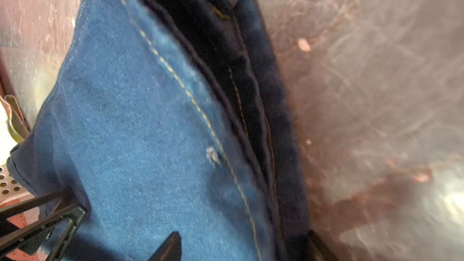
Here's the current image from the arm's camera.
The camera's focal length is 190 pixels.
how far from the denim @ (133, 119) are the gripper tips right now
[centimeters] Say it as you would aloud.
nine centimetres
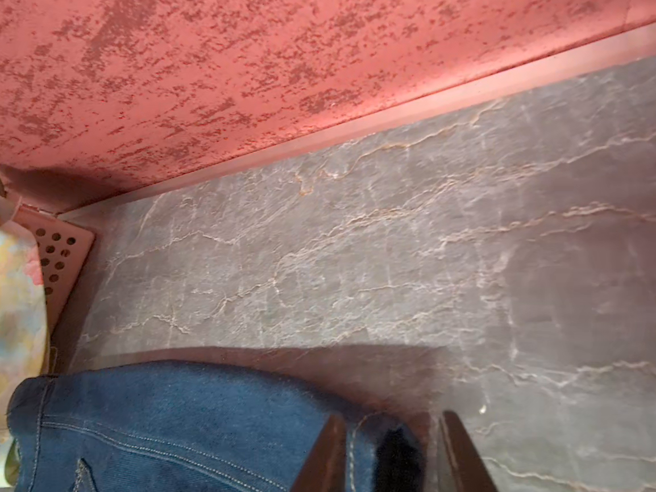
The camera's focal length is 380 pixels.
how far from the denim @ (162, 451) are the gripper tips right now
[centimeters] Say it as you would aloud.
twenty-four centimetres
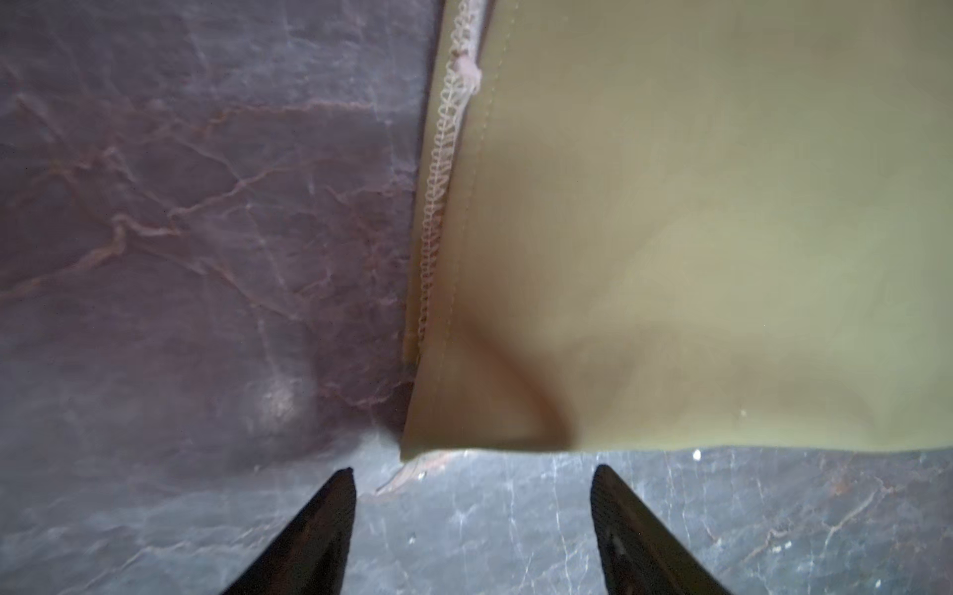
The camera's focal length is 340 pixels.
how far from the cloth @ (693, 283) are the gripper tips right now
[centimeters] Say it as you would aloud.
ten centimetres
